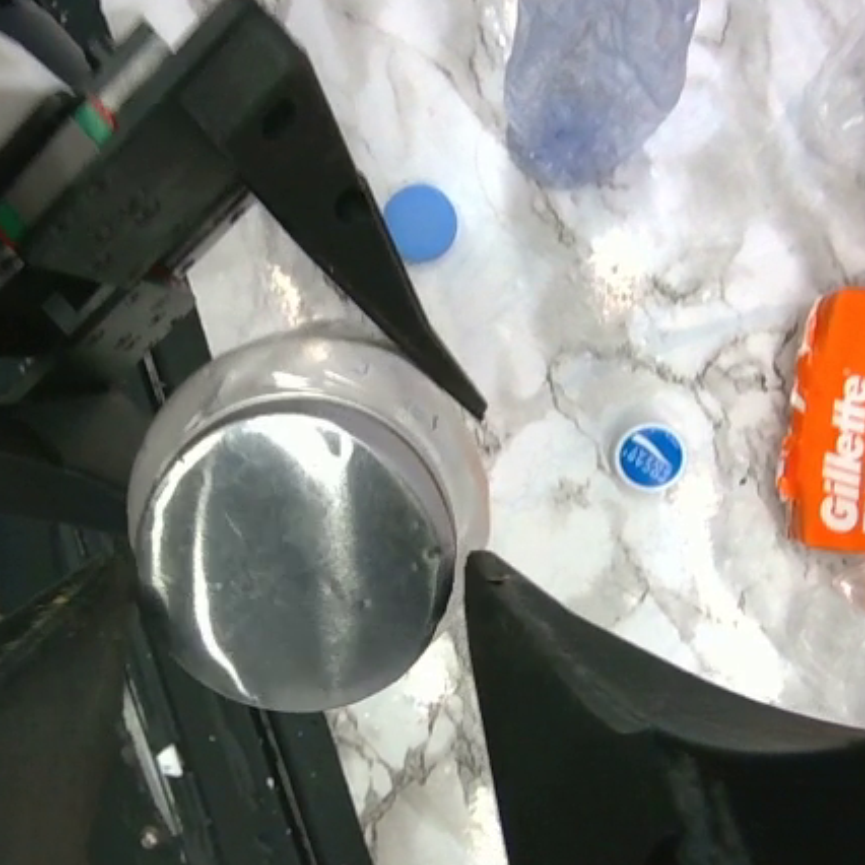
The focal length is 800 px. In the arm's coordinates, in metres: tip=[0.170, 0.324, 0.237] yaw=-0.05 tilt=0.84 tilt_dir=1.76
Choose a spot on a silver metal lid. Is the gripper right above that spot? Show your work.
Silver metal lid: pixel (295, 561)
Where the gripper would land: (295, 570)
Offset right in the picture: about 0.006 m
Offset up in the picture: about 0.005 m
Picture right, in the arm's axes = (cos(yaw), sin(yaw)) = (cos(-0.05), sin(-0.05)) = (0.999, -0.050)
Picture up, in the arm's axes = (-sin(yaw), cos(yaw)) = (0.050, 0.999)
Move = offset right * picture right + offset up * picture up = 0.006 * (0.999, -0.050) + 0.005 * (0.050, 0.999) = (0.006, 0.005) m
New position = tip + move = (0.170, 0.324) + (0.006, 0.005) = (0.176, 0.329) m
Length of the move = sqrt(0.006^2 + 0.005^2) = 0.008 m
Lined up (within 0.02 m)? 0.008 < 0.02, so yes
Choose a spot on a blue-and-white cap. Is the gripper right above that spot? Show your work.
Blue-and-white cap: pixel (644, 455)
Where the gripper would land: (295, 570)
Offset right in the picture: about 0.087 m
Offset up in the picture: about 0.012 m
Picture right, in the arm's axes = (cos(yaw), sin(yaw)) = (cos(-0.05), sin(-0.05)) = (0.999, -0.050)
Picture up, in the arm's axes = (-sin(yaw), cos(yaw)) = (0.050, 0.999)
Move = offset right * picture right + offset up * picture up = 0.087 * (0.999, -0.050) + 0.012 * (0.050, 0.999) = (0.088, 0.008) m
New position = tip + move = (0.170, 0.324) + (0.088, 0.008) = (0.258, 0.332) m
Length of the move = sqrt(0.088^2 + 0.008^2) = 0.088 m
Lined up (within 0.02 m)? 0.088 >= 0.02, so no
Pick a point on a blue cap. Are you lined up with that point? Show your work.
Blue cap: pixel (421, 220)
Where the gripper would land: (295, 570)
Offset right in the picture: about -0.006 m (measured in the arm's xy plane; from this camera angle, the point appears right of the landing spot)
Offset up in the picture: about 0.114 m
Picture right, in the arm's axes = (cos(yaw), sin(yaw)) = (cos(-0.05), sin(-0.05)) = (0.999, -0.050)
Picture up, in the arm's axes = (-sin(yaw), cos(yaw)) = (0.050, 0.999)
Move = offset right * picture right + offset up * picture up = -0.006 * (0.999, -0.050) + 0.114 * (0.050, 0.999) = (0.000, 0.114) m
New position = tip + move = (0.170, 0.324) + (0.000, 0.114) = (0.170, 0.438) m
Length of the move = sqrt(0.000^2 + 0.114^2) = 0.114 m
Lined up (within 0.02 m)? 0.114 >= 0.02, so no
